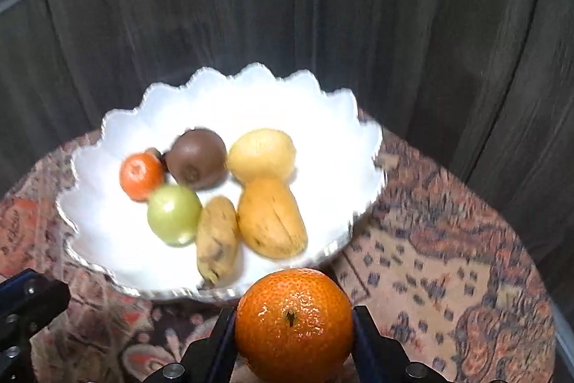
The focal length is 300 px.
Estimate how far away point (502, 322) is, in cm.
19.5
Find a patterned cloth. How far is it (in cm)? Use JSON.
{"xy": [446, 278], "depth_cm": 22.3}
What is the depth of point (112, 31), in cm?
31.3
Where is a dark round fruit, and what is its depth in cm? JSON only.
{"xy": [196, 156], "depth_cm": 24.3}
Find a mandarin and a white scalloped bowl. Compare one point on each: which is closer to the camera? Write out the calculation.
Mandarin: at (293, 318), depth ≈ 9.5 cm
White scalloped bowl: at (336, 183), depth ≈ 25.5 cm
Depths: 9.5 < 25.5
Answer: mandarin
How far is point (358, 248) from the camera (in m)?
0.24
